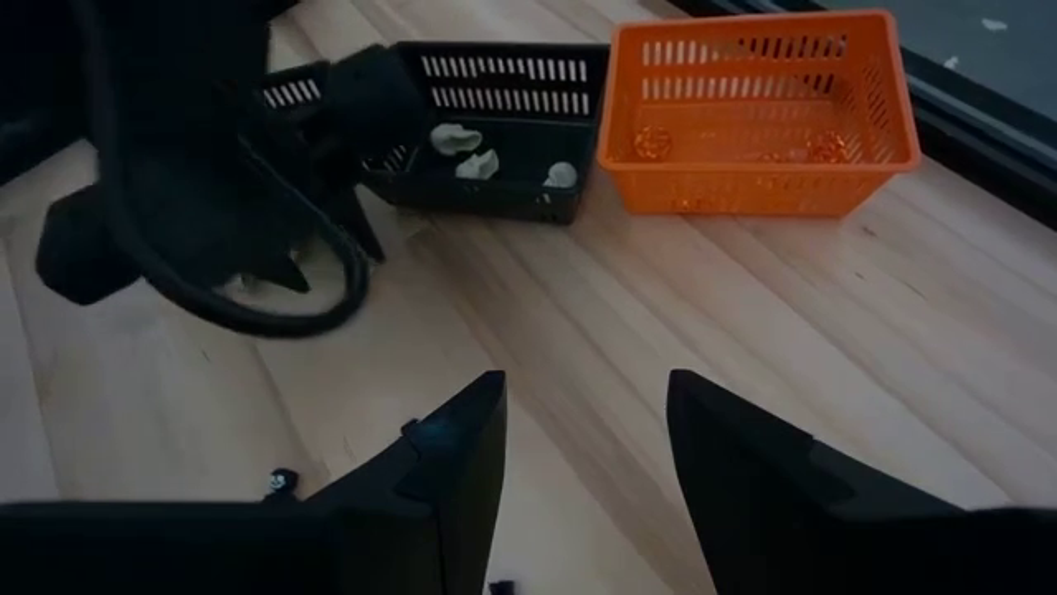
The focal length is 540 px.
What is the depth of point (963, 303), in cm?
27.5
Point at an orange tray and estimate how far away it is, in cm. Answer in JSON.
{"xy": [760, 96], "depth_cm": 34.7}
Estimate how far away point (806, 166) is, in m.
0.26
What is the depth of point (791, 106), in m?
0.34
